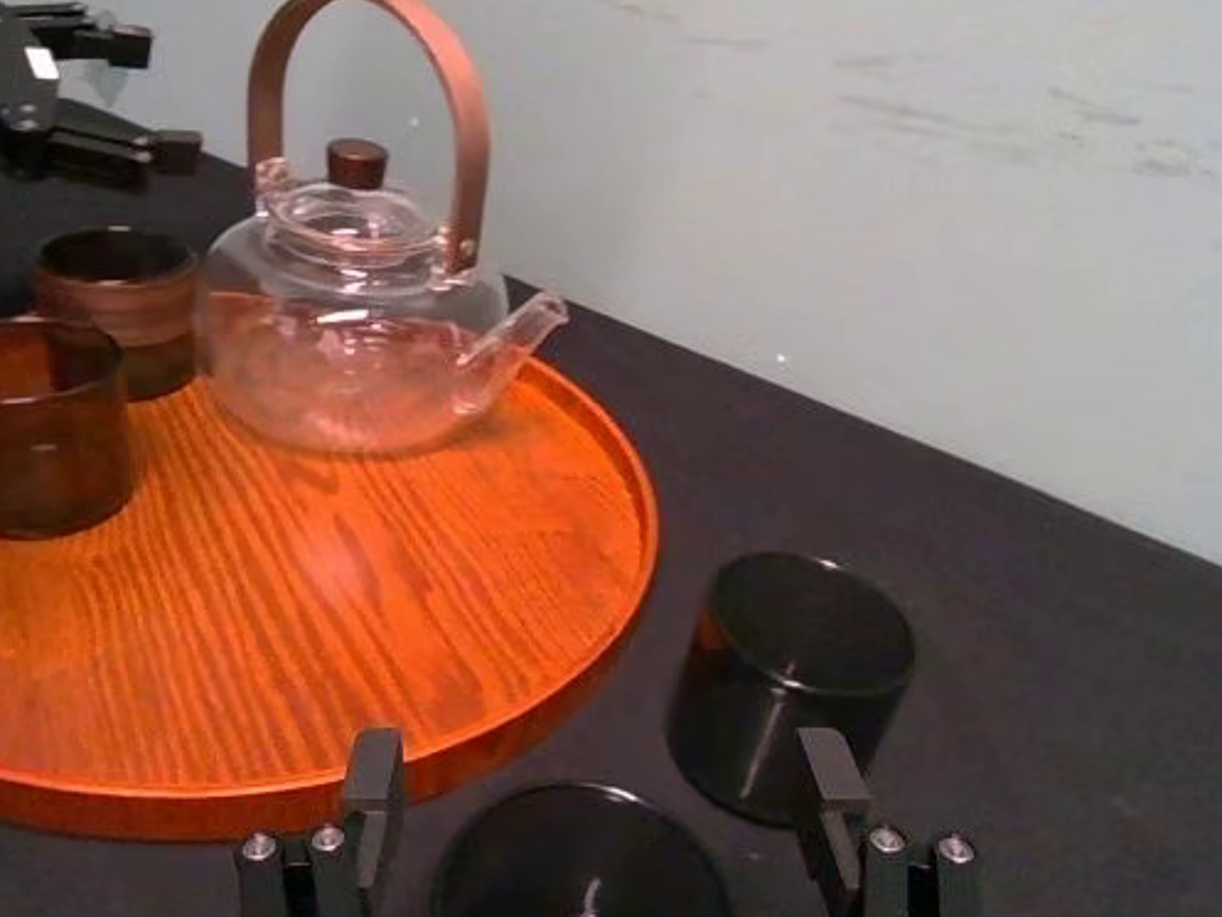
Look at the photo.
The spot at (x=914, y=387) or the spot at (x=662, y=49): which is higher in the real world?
The spot at (x=662, y=49).
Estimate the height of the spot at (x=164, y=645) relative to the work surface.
~0.000 meters.
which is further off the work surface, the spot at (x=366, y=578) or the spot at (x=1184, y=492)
The spot at (x=1184, y=492).
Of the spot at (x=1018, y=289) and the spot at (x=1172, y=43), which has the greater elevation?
The spot at (x=1172, y=43).
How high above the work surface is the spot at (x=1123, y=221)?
~0.138 meters.
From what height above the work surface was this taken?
~0.240 meters.
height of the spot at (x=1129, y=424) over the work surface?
~0.045 meters.
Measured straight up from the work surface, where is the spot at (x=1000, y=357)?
~0.055 meters.
